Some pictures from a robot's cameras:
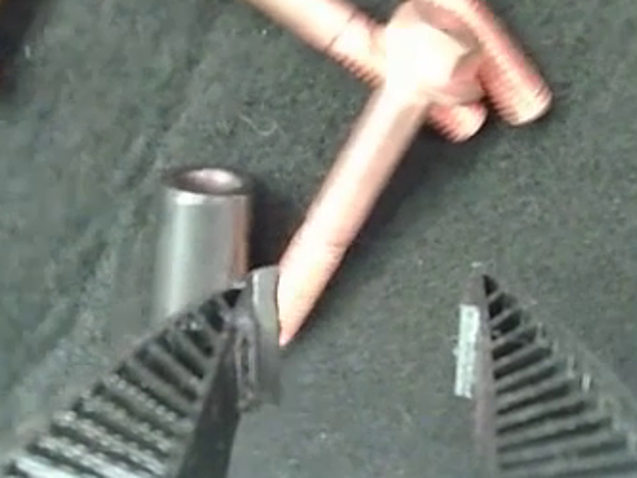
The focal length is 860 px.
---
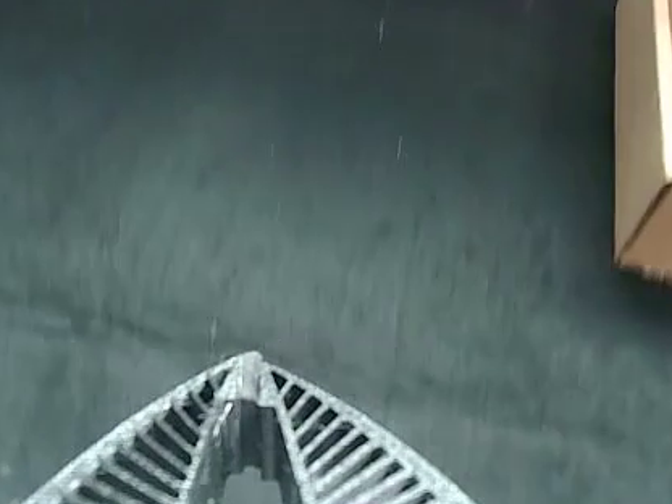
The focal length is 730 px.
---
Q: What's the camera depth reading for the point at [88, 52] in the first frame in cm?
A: Depth: 15.4 cm.
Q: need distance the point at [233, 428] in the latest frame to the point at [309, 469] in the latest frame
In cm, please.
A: About 2.2 cm apart.
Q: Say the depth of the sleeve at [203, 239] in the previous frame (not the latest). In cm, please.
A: Approximately 15.8 cm.
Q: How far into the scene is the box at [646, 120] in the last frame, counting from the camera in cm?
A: About 24.1 cm from the camera.
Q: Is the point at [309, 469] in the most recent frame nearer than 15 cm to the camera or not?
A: yes
